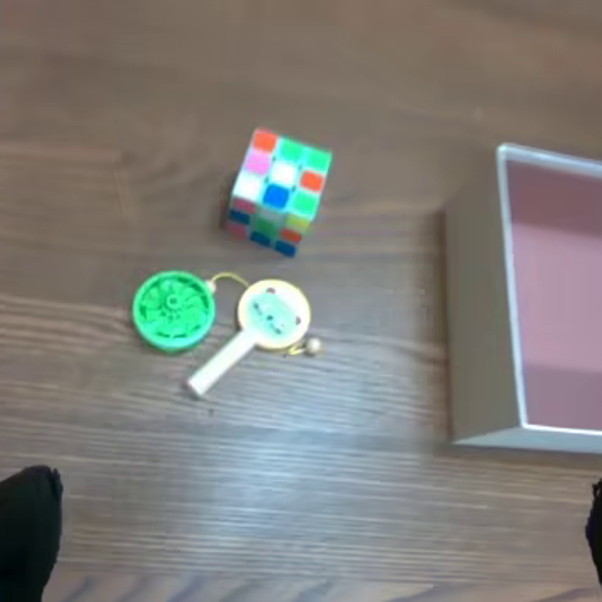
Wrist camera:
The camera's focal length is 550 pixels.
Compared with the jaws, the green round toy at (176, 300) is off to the left.
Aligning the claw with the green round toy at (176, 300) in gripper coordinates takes 9.8 centimeters left and 8.1 centimeters down.
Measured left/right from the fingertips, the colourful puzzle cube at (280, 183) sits 3.2 centimeters left.
